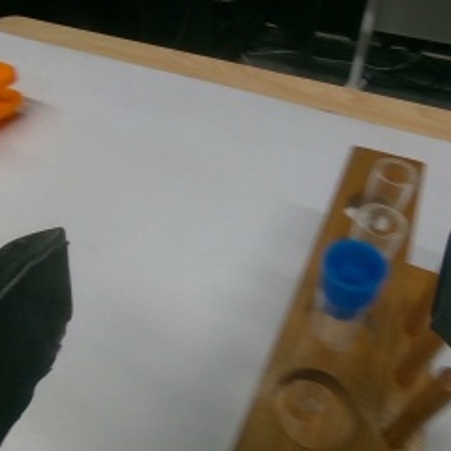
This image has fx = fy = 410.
(1) Do you know how wide the blue cap is (mm)? Return JSON.
Solution: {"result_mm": 15}
(2) Estimate how far from the lens the blue cap is. [mm] Return JSON.
Solution: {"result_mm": 106}
(3) How much length does the blue cap have (mm)? Return JSON.
Solution: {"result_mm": 21}
